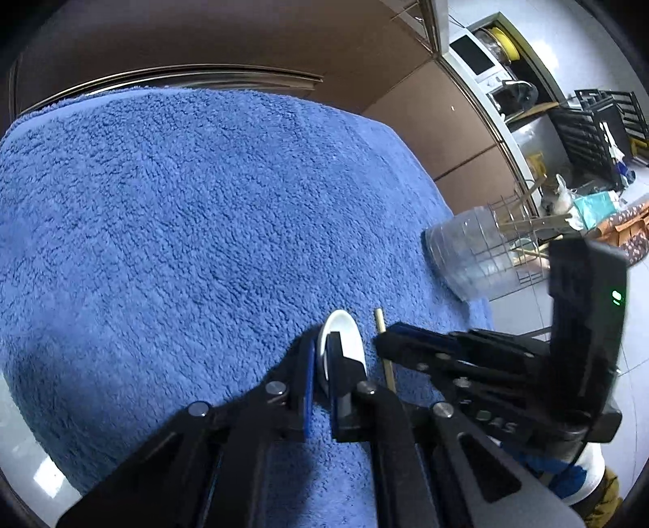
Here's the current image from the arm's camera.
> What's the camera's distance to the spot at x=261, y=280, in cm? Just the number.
12.2
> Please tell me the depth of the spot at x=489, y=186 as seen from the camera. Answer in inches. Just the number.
34.3
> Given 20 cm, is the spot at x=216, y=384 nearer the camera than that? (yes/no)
Yes
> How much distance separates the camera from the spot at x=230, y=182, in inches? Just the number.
5.1
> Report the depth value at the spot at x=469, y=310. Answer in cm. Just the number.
34.9
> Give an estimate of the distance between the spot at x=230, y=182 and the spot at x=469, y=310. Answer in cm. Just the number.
38.2
